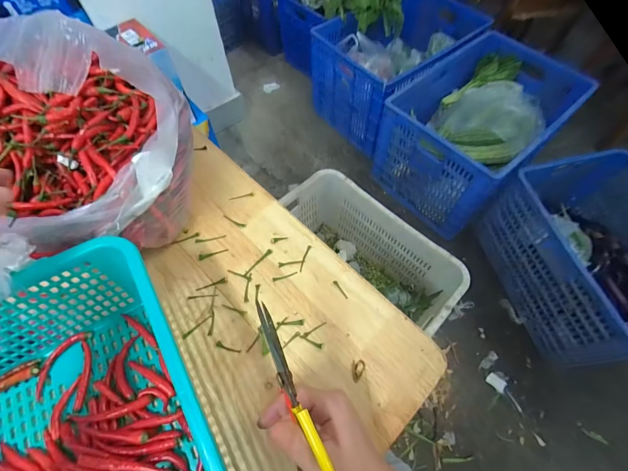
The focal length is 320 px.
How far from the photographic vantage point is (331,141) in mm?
1536

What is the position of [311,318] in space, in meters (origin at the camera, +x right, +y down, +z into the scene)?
(-0.004, 0.107, 0.413)

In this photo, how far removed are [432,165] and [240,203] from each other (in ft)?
2.831

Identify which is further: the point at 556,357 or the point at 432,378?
the point at 556,357

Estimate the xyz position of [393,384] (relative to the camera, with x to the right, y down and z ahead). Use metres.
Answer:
(0.093, 0.175, 0.375)

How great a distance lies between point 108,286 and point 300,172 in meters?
1.238

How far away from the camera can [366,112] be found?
1364 millimetres

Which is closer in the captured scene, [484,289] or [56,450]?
[56,450]

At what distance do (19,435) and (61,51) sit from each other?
452 millimetres

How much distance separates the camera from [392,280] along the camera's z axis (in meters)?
1.219

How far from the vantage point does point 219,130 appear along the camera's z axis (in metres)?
1.591

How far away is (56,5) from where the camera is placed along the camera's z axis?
3.090ft

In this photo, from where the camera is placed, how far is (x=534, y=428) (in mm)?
981

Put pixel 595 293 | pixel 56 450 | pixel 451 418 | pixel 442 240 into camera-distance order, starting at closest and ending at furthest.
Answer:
pixel 56 450
pixel 595 293
pixel 451 418
pixel 442 240

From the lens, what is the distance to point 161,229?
419 mm

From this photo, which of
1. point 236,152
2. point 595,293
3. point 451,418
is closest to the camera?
point 595,293

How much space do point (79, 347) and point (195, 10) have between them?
129.1 cm

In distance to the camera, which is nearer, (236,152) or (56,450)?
(56,450)

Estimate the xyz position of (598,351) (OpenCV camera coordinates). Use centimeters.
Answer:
(78.1, 31.9, 87.6)

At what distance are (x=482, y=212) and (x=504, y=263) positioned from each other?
209mm

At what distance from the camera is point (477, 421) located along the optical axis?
0.998m

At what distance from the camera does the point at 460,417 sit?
0.998 metres

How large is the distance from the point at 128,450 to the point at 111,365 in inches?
3.85
